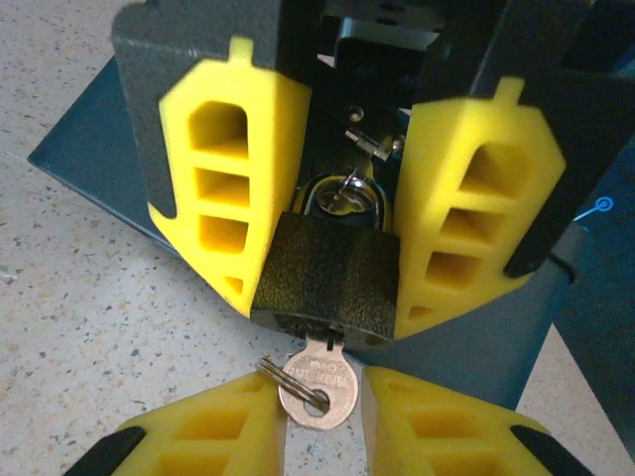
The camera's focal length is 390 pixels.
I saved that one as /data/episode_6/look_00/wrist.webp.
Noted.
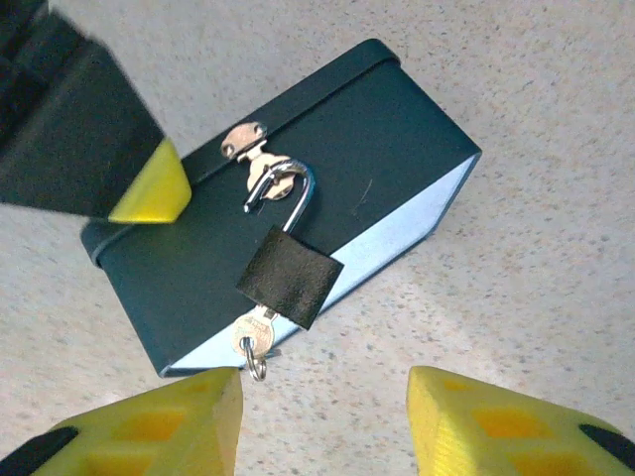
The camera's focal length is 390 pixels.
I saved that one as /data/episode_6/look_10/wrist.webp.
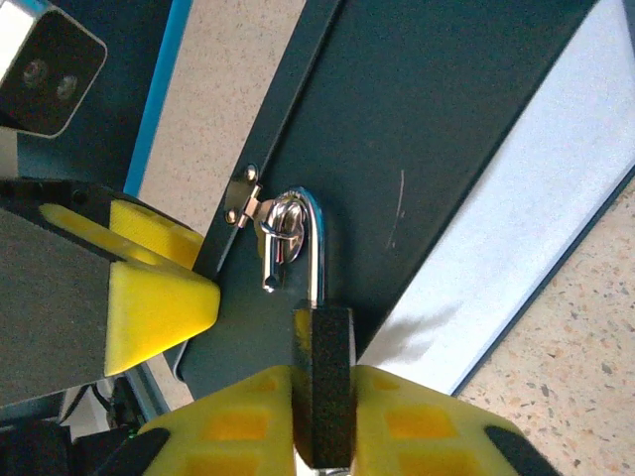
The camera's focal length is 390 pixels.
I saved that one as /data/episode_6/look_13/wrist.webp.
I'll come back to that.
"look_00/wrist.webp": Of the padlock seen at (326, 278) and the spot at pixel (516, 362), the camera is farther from the spot at pixel (516, 362).
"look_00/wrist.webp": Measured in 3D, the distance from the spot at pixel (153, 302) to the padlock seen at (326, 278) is 17.2cm.
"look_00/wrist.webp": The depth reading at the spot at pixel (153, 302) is 22.1cm.
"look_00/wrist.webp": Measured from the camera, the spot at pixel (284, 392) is 8.0cm away.
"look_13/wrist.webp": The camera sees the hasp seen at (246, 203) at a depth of 12.3cm.
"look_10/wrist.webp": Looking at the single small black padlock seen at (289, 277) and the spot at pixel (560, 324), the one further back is the spot at pixel (560, 324).
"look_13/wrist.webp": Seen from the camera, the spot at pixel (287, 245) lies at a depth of 11.2cm.
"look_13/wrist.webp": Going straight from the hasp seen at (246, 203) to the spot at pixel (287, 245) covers 2.2cm.
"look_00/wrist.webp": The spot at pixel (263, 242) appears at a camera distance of 7.6cm.
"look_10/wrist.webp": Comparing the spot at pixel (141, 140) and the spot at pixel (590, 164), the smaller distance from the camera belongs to the spot at pixel (141, 140).
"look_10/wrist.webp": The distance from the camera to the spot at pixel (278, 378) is 26.2cm.
